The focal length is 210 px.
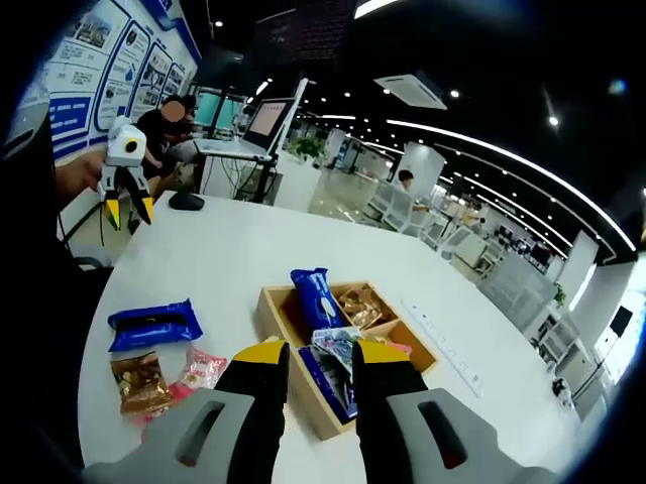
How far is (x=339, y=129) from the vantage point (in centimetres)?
496.1

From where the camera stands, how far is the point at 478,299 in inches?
25.42

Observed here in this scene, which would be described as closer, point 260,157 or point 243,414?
point 243,414

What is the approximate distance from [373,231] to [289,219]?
0.392 metres

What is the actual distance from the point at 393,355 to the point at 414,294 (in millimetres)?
472

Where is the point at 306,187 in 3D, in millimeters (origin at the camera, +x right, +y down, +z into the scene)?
(-148, -578, 2059)

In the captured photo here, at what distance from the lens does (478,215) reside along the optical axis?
13.574 feet

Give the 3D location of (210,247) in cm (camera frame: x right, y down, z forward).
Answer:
(-21.5, 0.5, 37.5)

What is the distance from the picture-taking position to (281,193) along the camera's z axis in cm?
203.3

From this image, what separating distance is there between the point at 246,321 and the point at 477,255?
5365mm

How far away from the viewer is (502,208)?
152.36 inches

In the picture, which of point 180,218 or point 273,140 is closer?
point 180,218

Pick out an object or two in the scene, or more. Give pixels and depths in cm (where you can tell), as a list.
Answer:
- black mouse (186,201): 45.4 cm
- grape QQ candy packet (337,345): 21.0 cm
- pink marshmallow packet (203,367): 16.2 cm
- laptop (258,126): 77.5 cm
- nut packet (141,381)
- blue Oreo pack (321,388): 17.2 cm

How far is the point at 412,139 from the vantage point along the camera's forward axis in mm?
4621

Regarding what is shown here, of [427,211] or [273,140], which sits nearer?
[273,140]

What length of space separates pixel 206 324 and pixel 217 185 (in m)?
1.605

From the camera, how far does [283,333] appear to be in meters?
0.219

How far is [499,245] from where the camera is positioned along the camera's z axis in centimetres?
373.3
